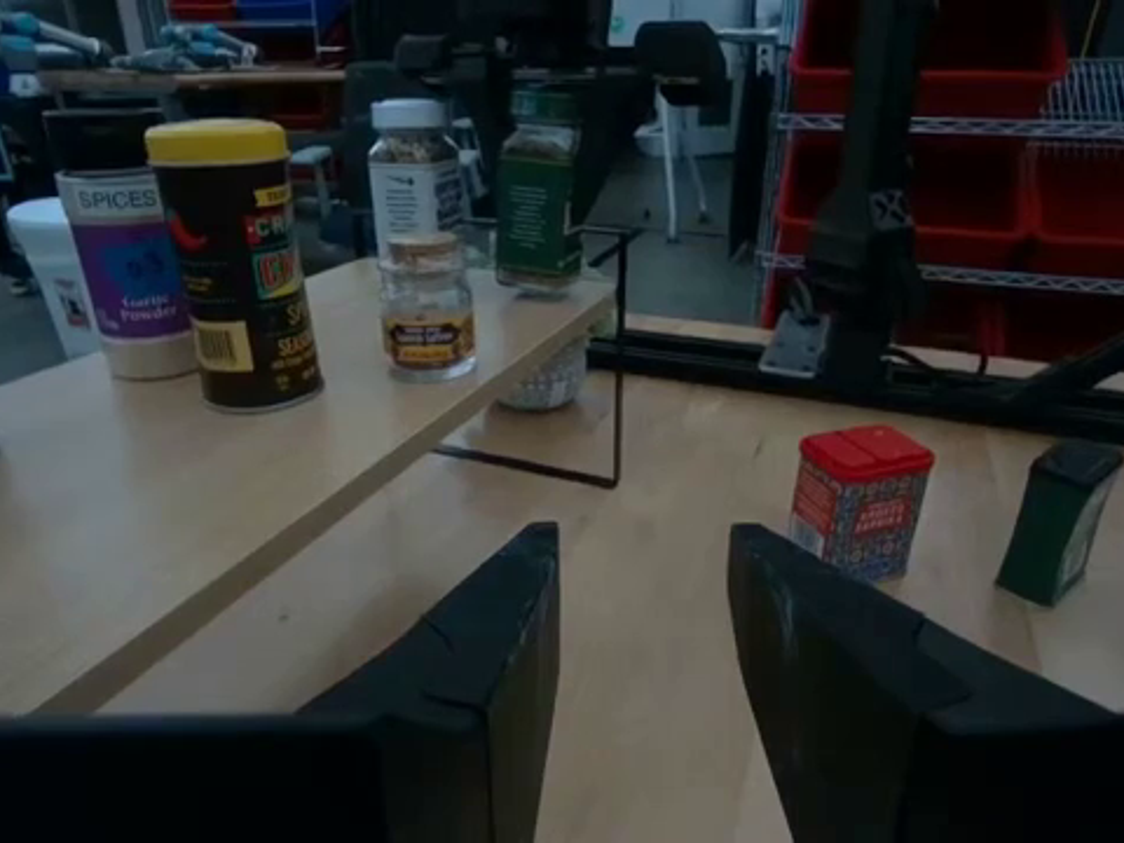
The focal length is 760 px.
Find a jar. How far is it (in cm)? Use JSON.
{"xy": [425, 284], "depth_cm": 32.4}
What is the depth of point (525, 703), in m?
0.076
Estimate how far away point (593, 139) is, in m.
0.404
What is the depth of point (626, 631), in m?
0.408
